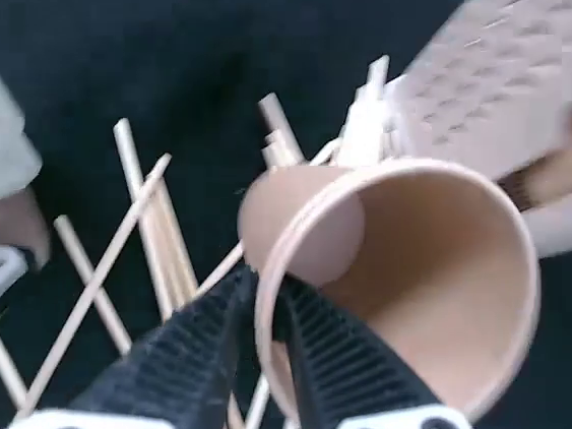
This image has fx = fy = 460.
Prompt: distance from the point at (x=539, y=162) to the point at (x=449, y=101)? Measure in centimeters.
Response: 6.2

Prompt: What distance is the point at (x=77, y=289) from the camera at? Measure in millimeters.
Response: 240

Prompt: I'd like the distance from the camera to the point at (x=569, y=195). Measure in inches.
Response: 7.7

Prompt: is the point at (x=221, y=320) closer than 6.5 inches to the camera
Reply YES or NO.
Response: YES

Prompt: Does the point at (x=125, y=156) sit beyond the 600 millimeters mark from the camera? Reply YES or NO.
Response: NO

